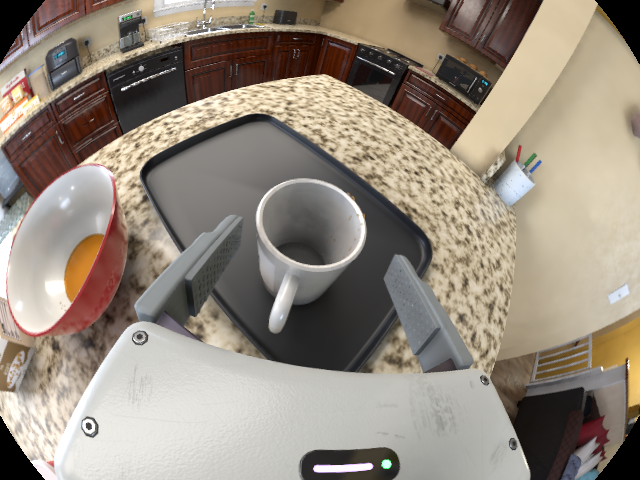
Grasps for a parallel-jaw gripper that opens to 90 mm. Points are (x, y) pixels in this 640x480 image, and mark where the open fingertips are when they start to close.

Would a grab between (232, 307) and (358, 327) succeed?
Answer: No

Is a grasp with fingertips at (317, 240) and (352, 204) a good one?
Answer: Yes

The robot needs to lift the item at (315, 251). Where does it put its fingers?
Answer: [[247, 245], [358, 264]]

